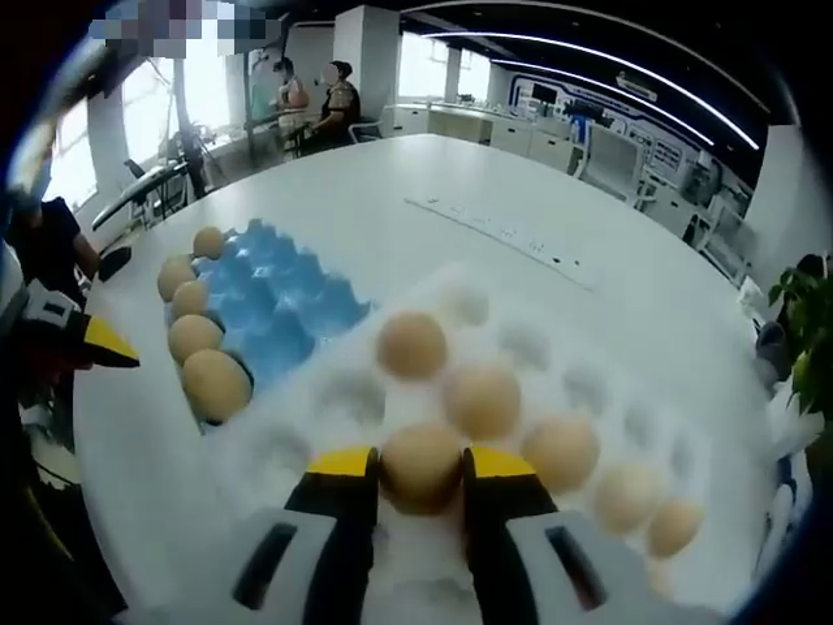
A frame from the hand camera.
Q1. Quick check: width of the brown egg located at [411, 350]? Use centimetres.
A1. 4.1cm.

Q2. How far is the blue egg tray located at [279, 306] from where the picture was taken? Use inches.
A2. 6.9in.

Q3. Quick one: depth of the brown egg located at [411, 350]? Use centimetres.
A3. 15.1cm.

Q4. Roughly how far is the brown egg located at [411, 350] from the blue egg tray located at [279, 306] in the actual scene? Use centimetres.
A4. 10.2cm.

